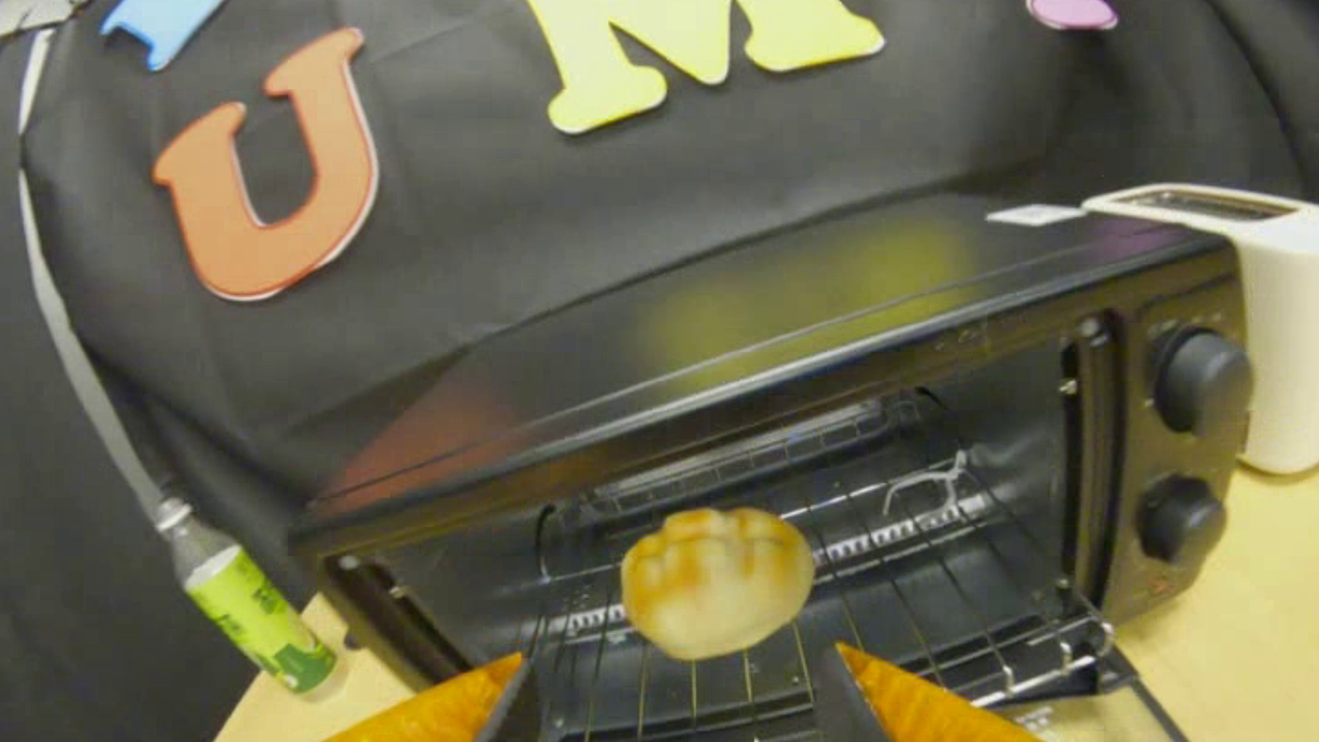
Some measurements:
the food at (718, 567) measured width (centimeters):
7.2
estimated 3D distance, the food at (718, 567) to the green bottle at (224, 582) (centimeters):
35.9
